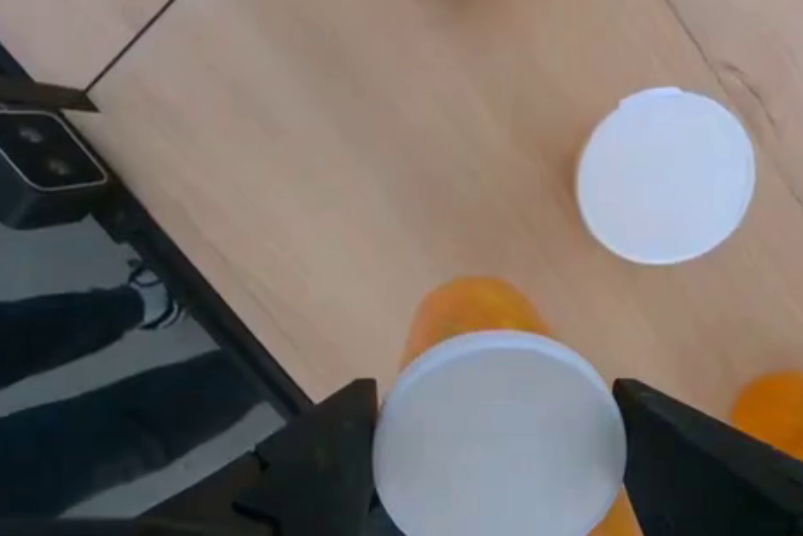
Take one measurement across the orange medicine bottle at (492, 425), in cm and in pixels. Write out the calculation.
Real span ≈ 4.1 cm
Edge pixels: (391, 390), (624, 471)
Apparent span = sqrt((624 - 391)^2 + (471 - 390)^2) = 247 px
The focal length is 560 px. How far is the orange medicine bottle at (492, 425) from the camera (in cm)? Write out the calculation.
Distance from the camera = focal length * real span / apparent span = 560 * 4.1 / 247 = 9.3 cm
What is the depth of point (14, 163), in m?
0.23
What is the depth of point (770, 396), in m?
0.22
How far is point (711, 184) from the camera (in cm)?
14.1
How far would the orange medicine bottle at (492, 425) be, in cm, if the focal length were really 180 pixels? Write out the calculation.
Distance from the camera = focal length * real span / apparent span = 180 * 4.1 / 247 = 3.0 cm
